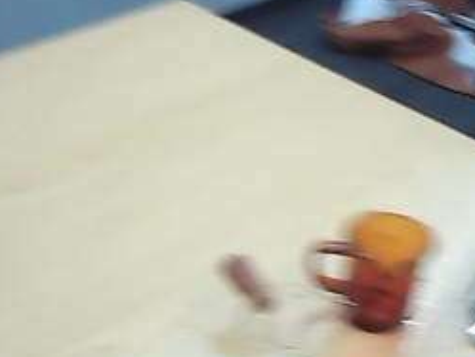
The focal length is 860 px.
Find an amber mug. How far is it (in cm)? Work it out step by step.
Pixel: (390, 243)
Opposite edges: (343, 297), (422, 225)
Size in pixels = √((422 - 343)² + (297 - 225)²) = 107 px
Real size ≈ 6.9 cm
Depth = focal length · real size / size in pixels = 860 · 6.9 / 107 = 55.5 cm
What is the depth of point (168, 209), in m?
0.658
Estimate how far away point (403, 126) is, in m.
0.784
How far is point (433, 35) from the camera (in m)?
2.650
